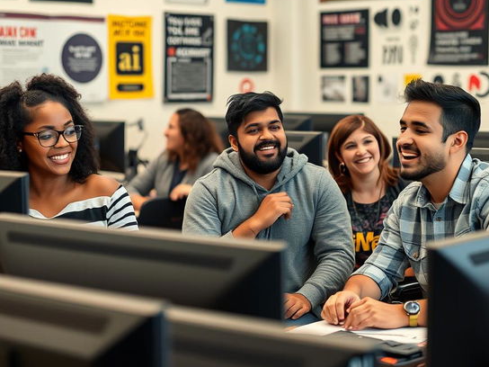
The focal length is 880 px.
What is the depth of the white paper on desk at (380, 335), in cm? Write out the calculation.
Endpoints: (292, 328), (426, 335)
True span ≈ 34.6 cm
Span in pixels = √((426 − 292)² + (335 − 328)²) = 134 px
Depth = focal length × true span / span in pixels = 880 × 34.6 / 134 = 227.2 cm
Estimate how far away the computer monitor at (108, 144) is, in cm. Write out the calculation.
Endpoints: (108, 120), (109, 172)
True span ≈ 29.3 cm
Span in pixels = √((109 − 108)² + (172 − 120)²) = 52 px
Depth = focal length × true span / span in pixels = 880 × 29.3 / 52 = 495.8 cm
